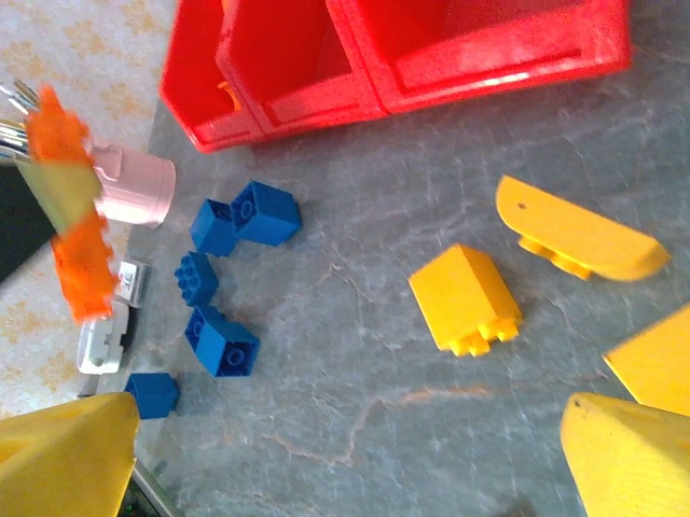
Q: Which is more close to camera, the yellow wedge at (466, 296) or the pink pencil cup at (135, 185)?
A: yellow wedge
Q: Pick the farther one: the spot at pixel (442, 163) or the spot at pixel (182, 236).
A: spot at pixel (182, 236)
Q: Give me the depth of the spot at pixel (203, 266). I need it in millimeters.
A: 407
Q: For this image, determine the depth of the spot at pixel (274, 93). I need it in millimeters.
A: 317
